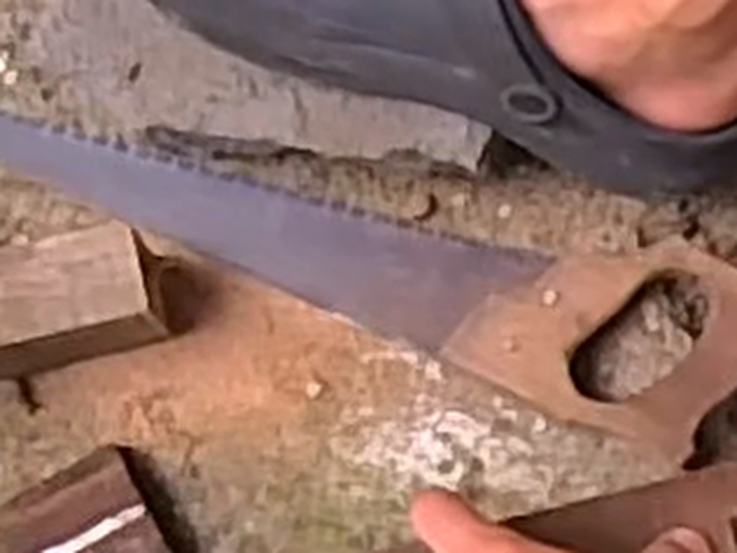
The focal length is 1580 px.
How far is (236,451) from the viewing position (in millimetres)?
701

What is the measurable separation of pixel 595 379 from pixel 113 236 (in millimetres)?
218

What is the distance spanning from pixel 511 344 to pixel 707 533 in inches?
5.68

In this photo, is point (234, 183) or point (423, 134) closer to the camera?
point (423, 134)

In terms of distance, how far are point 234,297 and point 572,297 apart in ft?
0.498

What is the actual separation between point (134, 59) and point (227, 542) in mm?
209

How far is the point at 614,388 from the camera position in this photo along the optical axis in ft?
2.282

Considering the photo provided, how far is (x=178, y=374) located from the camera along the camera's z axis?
0.708m

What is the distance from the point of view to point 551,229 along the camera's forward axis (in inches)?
27.98

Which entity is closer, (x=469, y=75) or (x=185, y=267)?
(x=469, y=75)

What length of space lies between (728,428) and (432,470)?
0.452 ft

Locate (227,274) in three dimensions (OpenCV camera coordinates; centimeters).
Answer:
(-6.2, -0.1, 71.3)

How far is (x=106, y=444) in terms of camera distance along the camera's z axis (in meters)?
0.705

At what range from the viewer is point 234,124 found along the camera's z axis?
2.153ft

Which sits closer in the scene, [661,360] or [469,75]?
[469,75]

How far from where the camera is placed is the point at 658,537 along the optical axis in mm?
560

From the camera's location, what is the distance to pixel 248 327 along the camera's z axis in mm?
713

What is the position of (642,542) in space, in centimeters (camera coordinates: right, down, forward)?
(9.8, 9.5, 56.2)

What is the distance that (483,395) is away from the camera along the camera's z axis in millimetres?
698

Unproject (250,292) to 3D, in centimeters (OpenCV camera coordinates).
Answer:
(-5.2, 0.7, 71.4)

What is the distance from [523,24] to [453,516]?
18.3 centimetres
